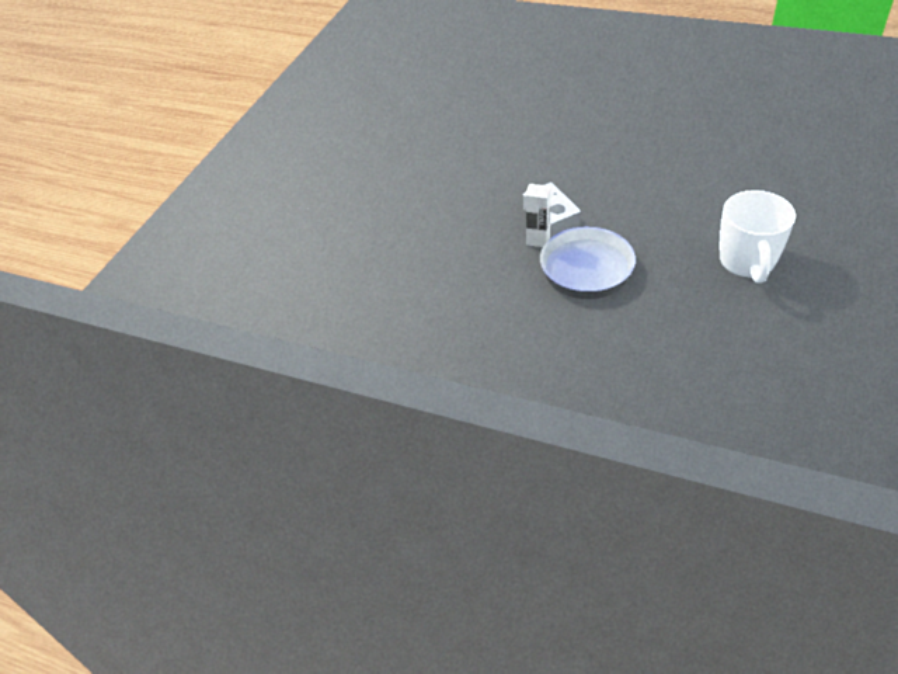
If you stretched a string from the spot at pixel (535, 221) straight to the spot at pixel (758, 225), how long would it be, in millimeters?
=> 260
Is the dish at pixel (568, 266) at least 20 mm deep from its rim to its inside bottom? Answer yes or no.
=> No.
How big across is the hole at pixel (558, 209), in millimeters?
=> 21
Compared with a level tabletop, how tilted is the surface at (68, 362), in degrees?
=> 90
